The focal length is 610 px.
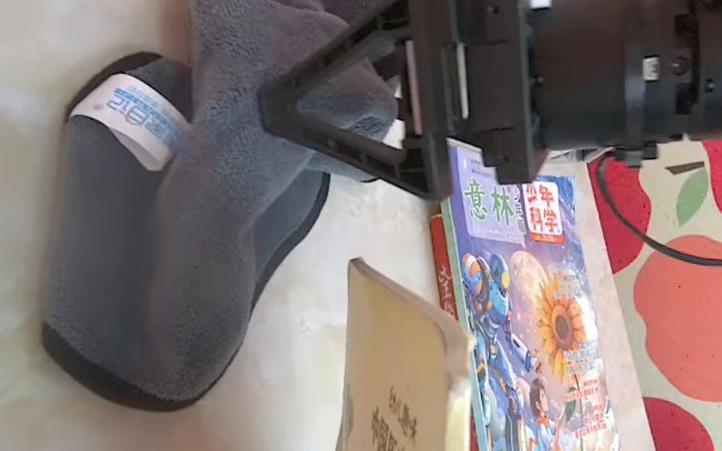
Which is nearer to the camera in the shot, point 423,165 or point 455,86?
point 455,86

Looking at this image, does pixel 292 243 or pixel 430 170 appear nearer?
pixel 430 170

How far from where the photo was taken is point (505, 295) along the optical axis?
447 mm

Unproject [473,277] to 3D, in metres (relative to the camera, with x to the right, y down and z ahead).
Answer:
(0.082, 0.035, 0.424)

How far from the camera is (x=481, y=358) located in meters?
0.404

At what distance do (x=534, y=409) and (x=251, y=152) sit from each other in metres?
0.282

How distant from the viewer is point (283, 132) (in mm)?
255

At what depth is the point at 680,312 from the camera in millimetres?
700

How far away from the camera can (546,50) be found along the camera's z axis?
192mm

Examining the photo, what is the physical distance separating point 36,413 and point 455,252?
260 mm

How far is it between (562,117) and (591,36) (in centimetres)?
2.5

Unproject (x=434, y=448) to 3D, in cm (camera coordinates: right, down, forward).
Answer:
(1.2, 3.3, 9.5)

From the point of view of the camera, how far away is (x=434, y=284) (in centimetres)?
42.9

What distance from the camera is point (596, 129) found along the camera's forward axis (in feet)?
0.626

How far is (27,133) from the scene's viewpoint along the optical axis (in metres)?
0.264

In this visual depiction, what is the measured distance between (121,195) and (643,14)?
0.692ft

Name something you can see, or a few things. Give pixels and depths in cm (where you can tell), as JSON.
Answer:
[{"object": "book", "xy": [392, 431]}, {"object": "crumpled grey cloth", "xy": [174, 241], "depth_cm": 27.3}]

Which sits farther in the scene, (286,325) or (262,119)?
(286,325)
